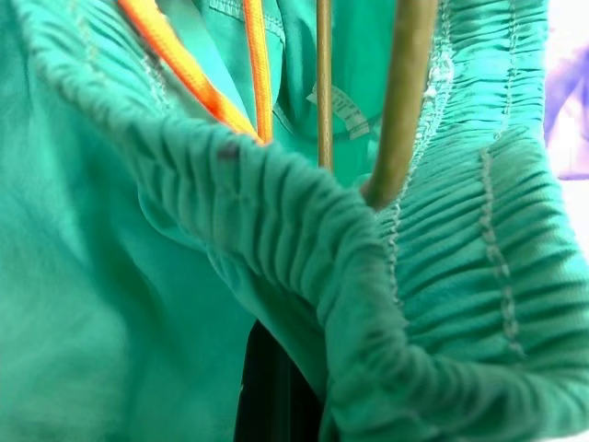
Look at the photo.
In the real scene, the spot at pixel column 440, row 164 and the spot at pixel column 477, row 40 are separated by 4.8 centimetres, point to point.
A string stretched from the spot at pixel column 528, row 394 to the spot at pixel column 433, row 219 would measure 3.3 centimetres.
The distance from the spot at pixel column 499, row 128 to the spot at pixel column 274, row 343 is 7.6 centimetres.
